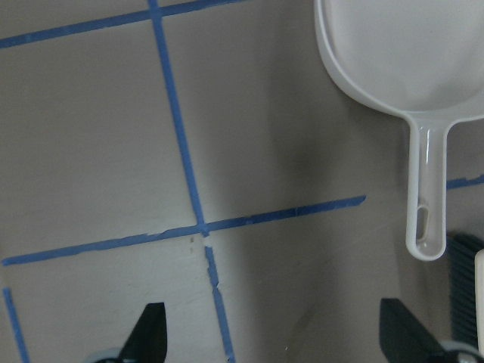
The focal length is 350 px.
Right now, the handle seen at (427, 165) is 23.3 centimeters from the gripper tips.
